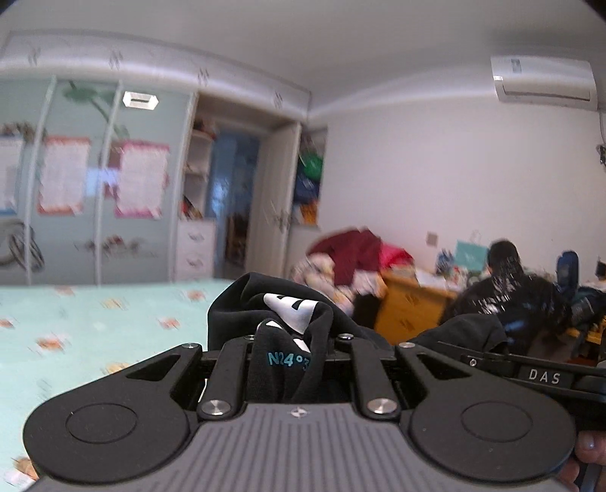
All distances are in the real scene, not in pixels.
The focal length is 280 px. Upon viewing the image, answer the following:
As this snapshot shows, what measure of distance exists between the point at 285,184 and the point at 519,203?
211.0cm

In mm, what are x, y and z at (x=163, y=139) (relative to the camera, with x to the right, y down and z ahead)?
(-1122, -966, 1985)

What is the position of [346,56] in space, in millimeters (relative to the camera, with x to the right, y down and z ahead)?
(414, -1736, 1956)

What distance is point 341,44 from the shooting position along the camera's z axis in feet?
5.832

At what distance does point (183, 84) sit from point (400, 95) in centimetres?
181.5

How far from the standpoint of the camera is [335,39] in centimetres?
173.5

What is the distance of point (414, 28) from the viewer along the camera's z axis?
1372mm

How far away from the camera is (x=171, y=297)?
50.78 inches

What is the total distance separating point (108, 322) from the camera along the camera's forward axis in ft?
2.930

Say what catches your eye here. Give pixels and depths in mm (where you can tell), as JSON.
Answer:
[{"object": "black garment", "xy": [242, 302]}, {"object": "mint quilted bed", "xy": [76, 314], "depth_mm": 875}]

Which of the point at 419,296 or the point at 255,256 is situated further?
the point at 255,256

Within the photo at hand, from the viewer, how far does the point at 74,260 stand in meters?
1.703

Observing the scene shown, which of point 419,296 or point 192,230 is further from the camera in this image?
point 192,230

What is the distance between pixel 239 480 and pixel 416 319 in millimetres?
1489

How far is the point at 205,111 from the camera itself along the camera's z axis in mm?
2472

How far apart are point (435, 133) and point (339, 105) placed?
3.637 ft

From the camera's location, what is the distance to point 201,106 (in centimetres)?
233.8
